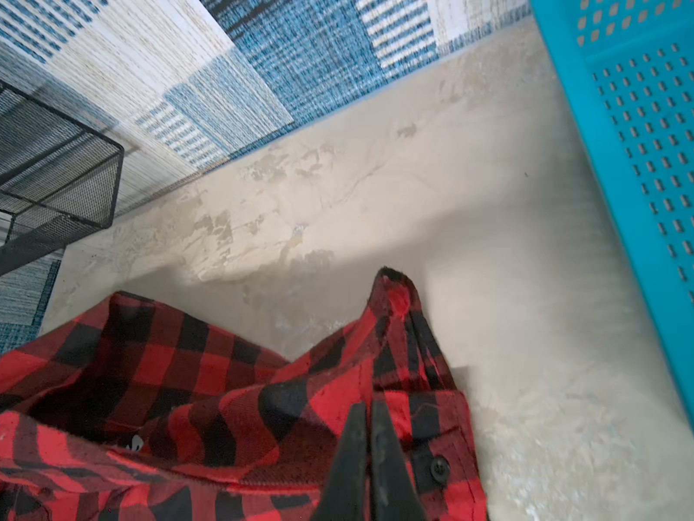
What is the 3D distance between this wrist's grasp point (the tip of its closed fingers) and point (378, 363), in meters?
0.14

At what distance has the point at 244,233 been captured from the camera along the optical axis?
392mm

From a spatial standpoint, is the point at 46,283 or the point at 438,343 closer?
the point at 438,343

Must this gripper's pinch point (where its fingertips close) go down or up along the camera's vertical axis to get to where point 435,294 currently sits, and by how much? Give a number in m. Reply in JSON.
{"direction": "up", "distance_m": 0.022}

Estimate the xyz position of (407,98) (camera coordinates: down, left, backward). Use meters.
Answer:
(-0.174, -0.071, -0.330)

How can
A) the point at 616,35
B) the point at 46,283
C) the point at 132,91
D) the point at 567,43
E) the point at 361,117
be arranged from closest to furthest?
1. the point at 567,43
2. the point at 616,35
3. the point at 361,117
4. the point at 132,91
5. the point at 46,283

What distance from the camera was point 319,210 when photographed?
343 millimetres

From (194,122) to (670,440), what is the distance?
0.56 m

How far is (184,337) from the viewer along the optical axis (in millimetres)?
348

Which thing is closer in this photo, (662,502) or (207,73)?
(662,502)

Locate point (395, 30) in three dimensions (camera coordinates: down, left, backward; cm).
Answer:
(-24.5, -5.7, -32.7)

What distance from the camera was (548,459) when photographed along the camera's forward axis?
184 millimetres

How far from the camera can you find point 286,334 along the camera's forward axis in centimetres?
31.3

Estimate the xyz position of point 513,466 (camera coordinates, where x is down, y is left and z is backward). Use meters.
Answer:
(0.131, -0.113, -0.192)

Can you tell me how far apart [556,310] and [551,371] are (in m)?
0.04

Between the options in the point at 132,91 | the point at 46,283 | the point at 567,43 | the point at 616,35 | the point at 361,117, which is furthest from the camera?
the point at 46,283

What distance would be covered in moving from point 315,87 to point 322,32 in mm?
64

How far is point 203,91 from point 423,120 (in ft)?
0.94

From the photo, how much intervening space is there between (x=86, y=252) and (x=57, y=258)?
7.13 inches

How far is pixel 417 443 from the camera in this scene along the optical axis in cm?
20.5

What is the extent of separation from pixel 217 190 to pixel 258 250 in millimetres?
144

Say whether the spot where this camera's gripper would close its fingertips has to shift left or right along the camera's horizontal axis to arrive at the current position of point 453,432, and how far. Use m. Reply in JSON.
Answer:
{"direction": "right", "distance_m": 0.069}

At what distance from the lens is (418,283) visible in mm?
261

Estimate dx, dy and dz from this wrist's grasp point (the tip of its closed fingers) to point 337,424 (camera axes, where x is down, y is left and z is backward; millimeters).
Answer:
(57, 12, -111)

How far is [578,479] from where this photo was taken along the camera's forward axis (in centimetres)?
17.5

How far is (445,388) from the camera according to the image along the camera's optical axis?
0.714 ft
